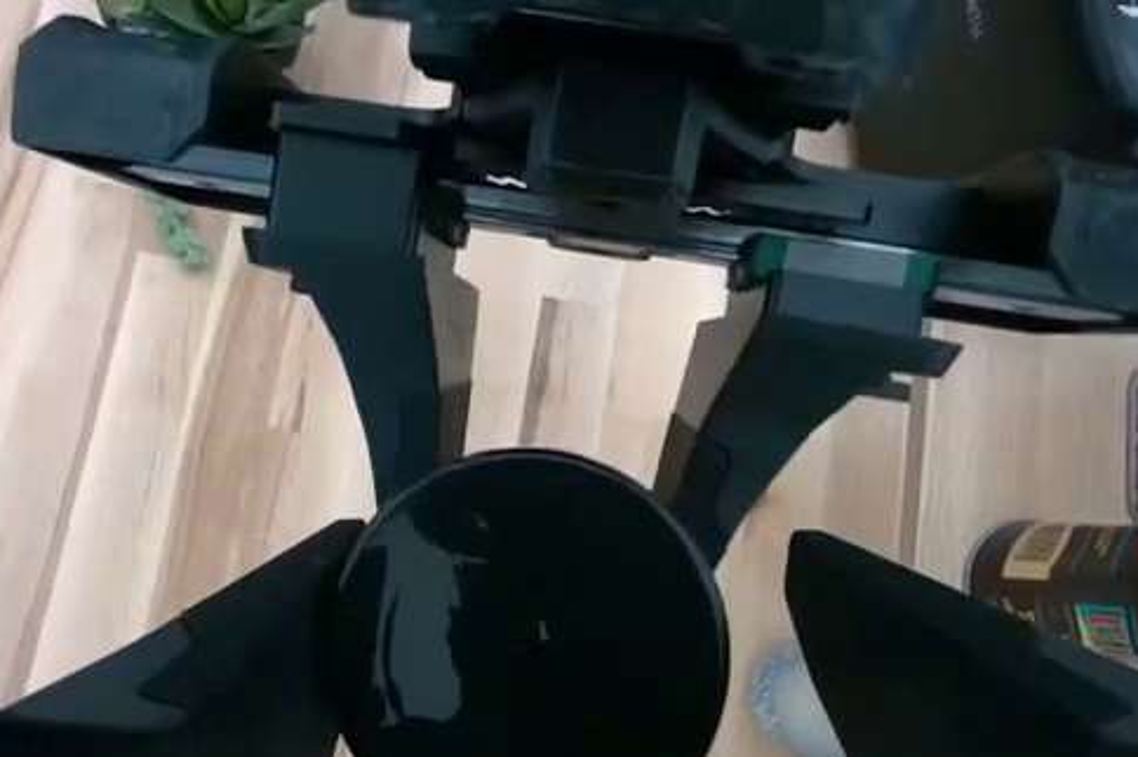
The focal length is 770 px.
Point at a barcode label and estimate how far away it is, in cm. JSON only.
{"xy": [1038, 548], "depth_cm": 24.7}
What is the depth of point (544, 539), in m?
0.089
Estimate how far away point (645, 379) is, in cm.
42.7
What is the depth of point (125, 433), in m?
0.398
